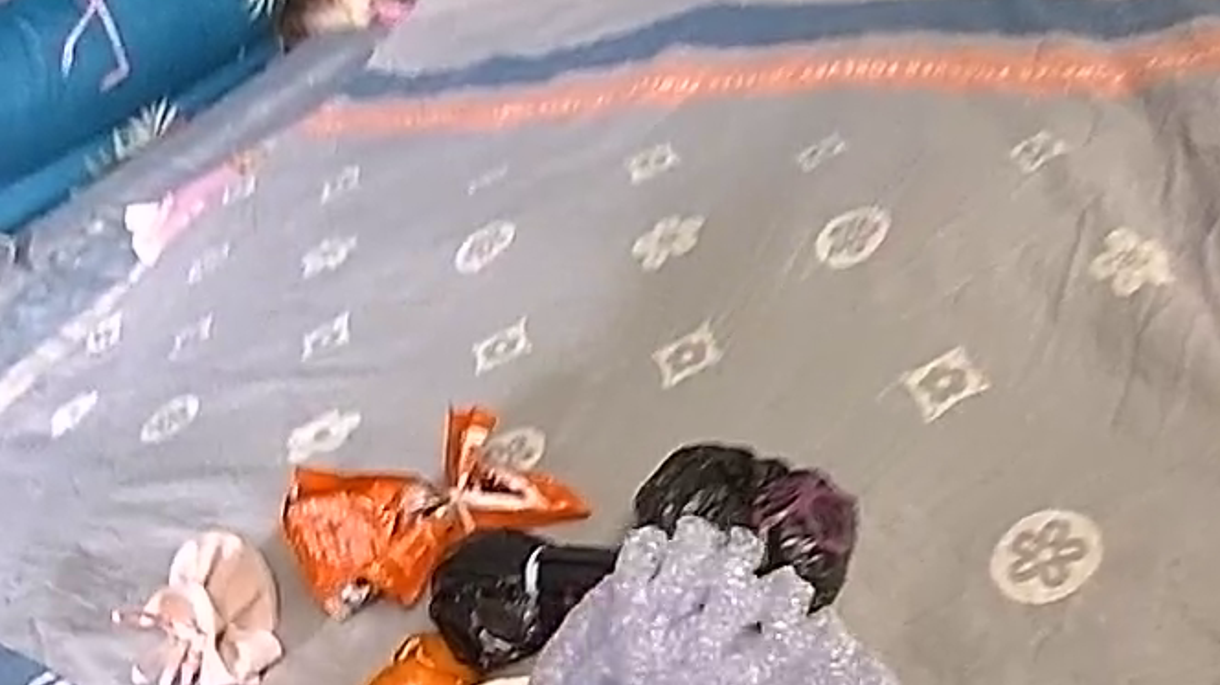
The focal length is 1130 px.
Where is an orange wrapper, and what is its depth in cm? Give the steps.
Location: (361, 537)
Opposite edges: (296, 560), (533, 468)
Span in the image = sqrt((533 - 296)^2 + (560 - 468)^2) = 254 px
Physical span ≈ 12.4 cm
Distance from the camera = focal length * physical span / span in the image = 1130 * 12.4 / 254 = 55.2 cm
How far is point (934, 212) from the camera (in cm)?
59.1
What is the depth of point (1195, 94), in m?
0.575
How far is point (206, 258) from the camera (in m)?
0.968
